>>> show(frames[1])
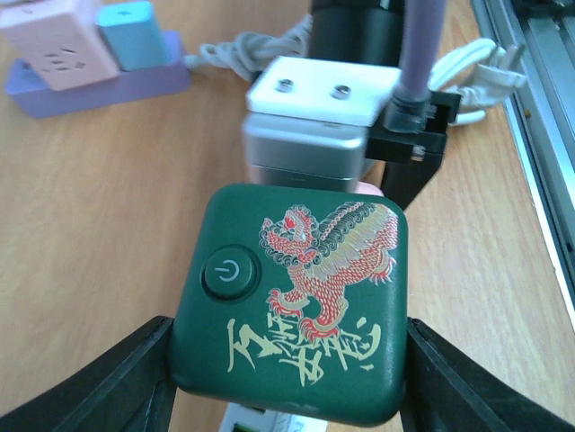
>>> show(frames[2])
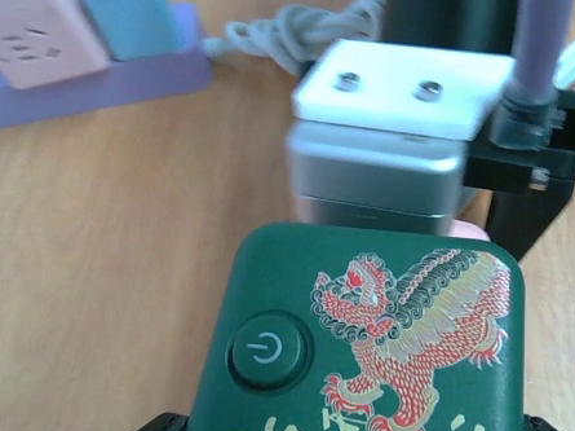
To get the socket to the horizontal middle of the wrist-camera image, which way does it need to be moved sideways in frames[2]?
Right

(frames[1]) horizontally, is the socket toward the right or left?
Left

